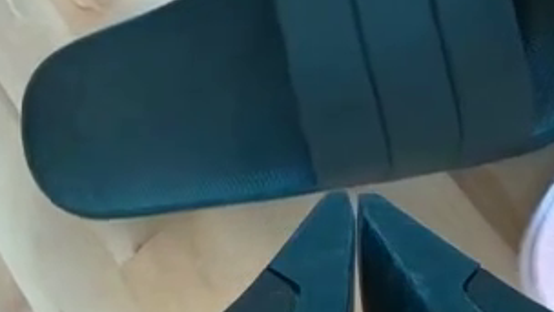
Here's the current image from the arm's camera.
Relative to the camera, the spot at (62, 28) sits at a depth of 11 in.
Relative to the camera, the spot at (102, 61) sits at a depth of 9 in.
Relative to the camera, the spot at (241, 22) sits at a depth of 8 in.
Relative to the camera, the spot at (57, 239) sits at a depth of 11 in.
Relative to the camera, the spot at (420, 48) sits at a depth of 6 in.
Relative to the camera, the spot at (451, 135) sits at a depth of 7 in.
